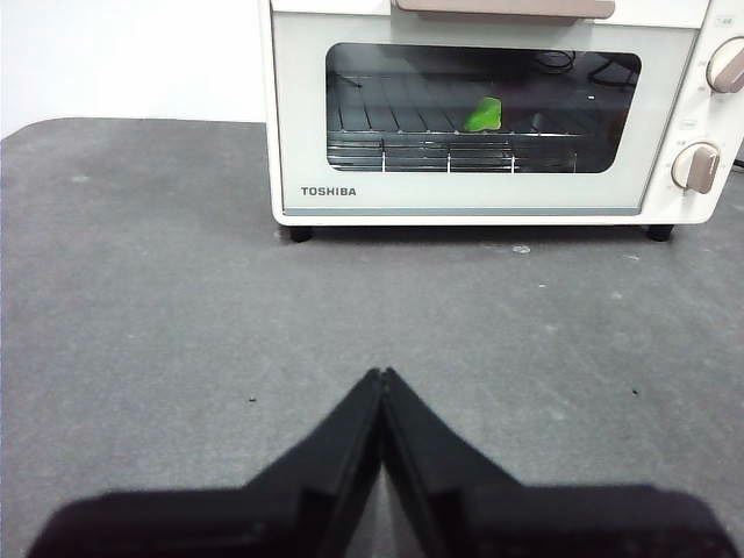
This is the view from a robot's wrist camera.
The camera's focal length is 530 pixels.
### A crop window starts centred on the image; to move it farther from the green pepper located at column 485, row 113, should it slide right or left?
left

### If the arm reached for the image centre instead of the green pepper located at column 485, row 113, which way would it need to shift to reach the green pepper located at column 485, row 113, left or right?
right

